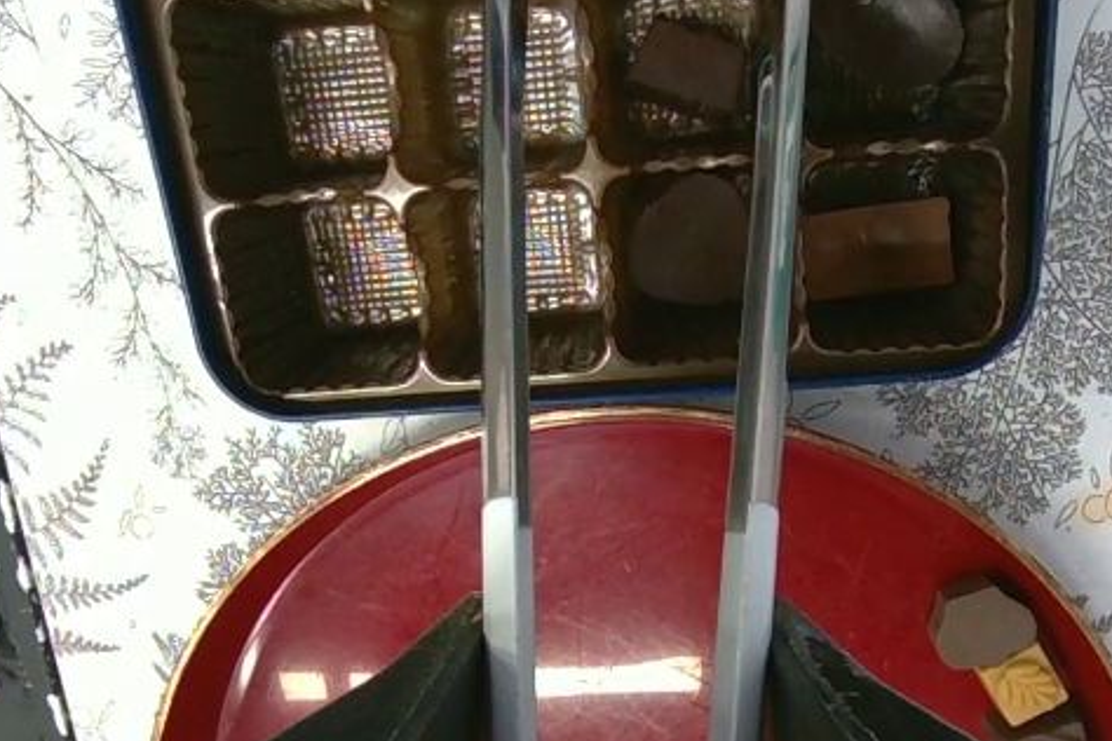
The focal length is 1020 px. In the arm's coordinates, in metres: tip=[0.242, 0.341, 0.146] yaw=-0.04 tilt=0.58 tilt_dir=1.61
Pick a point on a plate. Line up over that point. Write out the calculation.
Plate: pixel (336, 599)
Going straight down, the gripper lands at: (658, 421)
Error right in the picture ≈ -0.097 m
Error up in the picture ≈ -0.058 m
Picture right, in the arm's axes = (cos(yaw), sin(yaw)) = (cos(-0.04), sin(-0.04)) = (0.999, -0.040)
Picture up, in the arm's axes = (-sin(yaw), cos(yaw)) = (0.040, 0.999)
Move = error right × picture right + error up × picture up = -0.097 × (0.999, -0.040) + (-0.058) × (0.040, 0.999) = (-0.099, -0.054) m
Target = tip + move = (0.242, 0.341) + (-0.099, -0.054) = (0.143, 0.287) m
Distance to move = √((-0.099)² + (-0.054)²) = 0.113 m
Lined up to begin with (within 0.02 m)? 0.113 ≥ 0.02, so no
